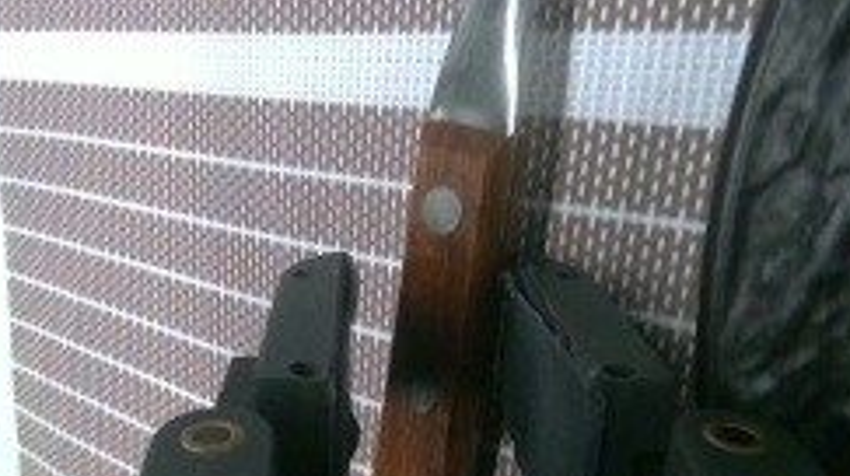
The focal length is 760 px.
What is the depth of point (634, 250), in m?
0.099
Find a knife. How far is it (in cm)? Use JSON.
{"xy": [442, 355], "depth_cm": 9.1}
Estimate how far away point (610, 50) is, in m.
0.097
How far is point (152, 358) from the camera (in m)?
0.170
